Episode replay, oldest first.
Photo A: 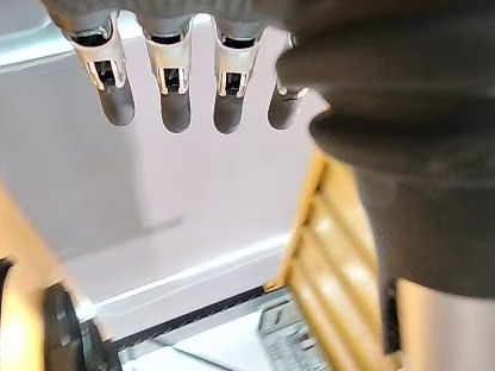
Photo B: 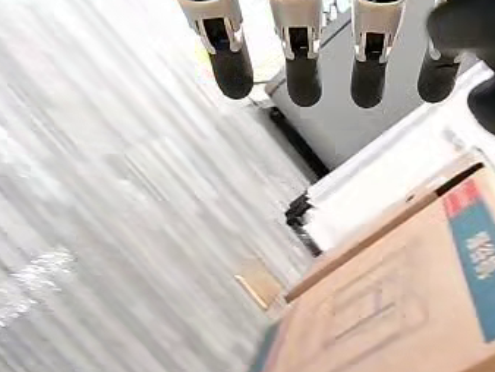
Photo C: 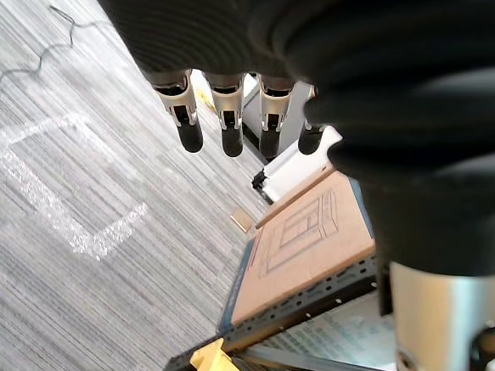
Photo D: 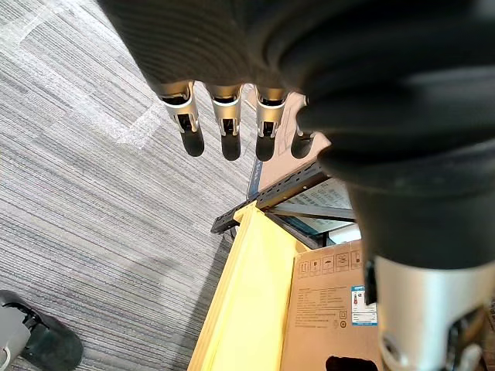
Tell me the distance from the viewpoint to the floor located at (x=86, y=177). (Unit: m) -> 0.555 m
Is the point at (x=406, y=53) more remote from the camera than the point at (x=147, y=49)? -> no
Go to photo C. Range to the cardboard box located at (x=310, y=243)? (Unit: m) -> 0.700 m
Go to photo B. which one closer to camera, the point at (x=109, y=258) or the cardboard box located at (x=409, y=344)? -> the cardboard box located at (x=409, y=344)
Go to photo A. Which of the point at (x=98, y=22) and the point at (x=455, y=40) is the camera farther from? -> the point at (x=98, y=22)
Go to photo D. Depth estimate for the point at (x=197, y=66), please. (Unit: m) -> 0.076 m
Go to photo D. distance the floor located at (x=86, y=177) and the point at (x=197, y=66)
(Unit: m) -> 0.611 m
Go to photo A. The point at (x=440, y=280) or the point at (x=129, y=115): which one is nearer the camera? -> the point at (x=440, y=280)
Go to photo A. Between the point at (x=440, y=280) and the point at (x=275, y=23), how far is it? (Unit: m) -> 0.049 m
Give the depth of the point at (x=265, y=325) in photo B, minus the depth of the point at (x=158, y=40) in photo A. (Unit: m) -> 0.917 m
